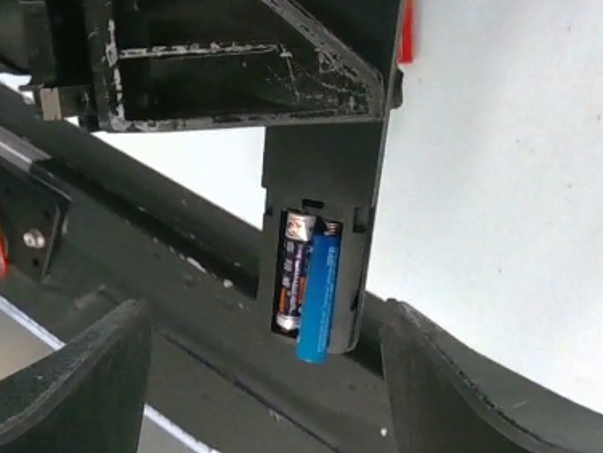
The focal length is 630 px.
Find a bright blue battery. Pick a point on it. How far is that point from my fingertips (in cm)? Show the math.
Where the fingertips would meet: pixel (265, 314), depth ≈ 14.9 cm
Bright blue battery: pixel (321, 283), depth ≈ 20.9 cm
Ahead = object depth - fingertip depth = 20.9 - 14.9 = 6.0 cm
Right of the fingertips ≈ 1.8 cm
Down from the fingertips ≈ -0.4 cm
Total distance = √(ahead² + right² + down²) = √(6.0² + 1.8² + (-0.4)²) = 6.3 cm
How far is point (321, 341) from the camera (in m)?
0.211
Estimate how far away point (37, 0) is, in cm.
18.1
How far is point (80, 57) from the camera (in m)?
0.193
